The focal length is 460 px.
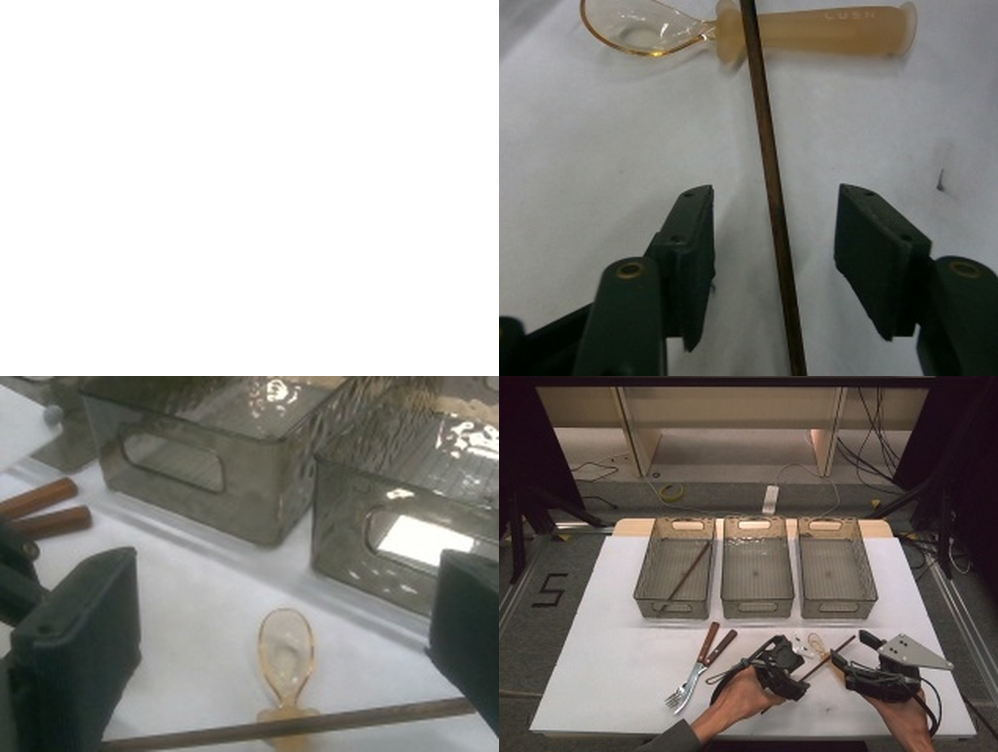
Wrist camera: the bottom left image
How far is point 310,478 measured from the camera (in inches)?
11.71

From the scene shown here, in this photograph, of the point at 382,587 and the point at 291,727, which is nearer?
the point at 291,727

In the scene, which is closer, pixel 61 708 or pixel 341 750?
pixel 61 708

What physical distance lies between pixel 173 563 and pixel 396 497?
0.461ft

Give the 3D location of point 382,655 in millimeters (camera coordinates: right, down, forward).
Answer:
(67, 46, 232)

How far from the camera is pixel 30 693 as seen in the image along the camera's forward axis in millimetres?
65

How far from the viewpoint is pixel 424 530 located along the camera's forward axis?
29.7 centimetres

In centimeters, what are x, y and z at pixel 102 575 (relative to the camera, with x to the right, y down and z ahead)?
(-2.7, 0.2, 8.4)

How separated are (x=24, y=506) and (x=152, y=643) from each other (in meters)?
0.16

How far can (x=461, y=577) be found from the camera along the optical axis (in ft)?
0.30

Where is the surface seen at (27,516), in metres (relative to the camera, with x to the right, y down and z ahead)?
(-0.158, -0.034, 0.322)

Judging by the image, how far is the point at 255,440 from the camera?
0.795 ft

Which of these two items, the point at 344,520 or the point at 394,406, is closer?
the point at 344,520

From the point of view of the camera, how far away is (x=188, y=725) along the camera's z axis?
0.680ft

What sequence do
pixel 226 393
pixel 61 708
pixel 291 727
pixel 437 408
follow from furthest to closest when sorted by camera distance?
pixel 226 393, pixel 437 408, pixel 291 727, pixel 61 708

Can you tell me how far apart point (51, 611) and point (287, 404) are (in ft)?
1.36

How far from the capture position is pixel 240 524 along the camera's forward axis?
289 mm

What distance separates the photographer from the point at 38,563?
0.29 metres

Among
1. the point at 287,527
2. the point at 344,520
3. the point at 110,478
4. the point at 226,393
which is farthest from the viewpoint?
the point at 226,393

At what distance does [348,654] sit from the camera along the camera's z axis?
23.3 centimetres

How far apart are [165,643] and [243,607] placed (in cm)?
4.7

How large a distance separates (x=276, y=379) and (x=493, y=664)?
0.47m

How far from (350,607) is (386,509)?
62mm
